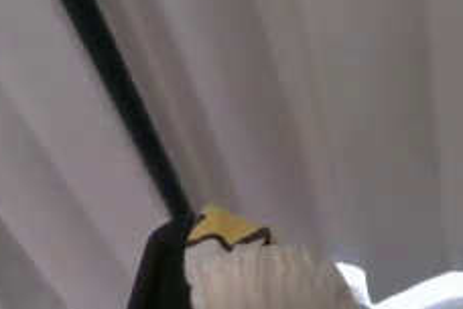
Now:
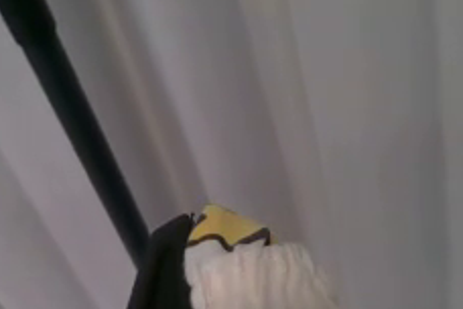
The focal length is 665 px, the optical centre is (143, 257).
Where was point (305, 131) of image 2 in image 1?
[297, 33]
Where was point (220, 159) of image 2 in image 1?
[215, 67]
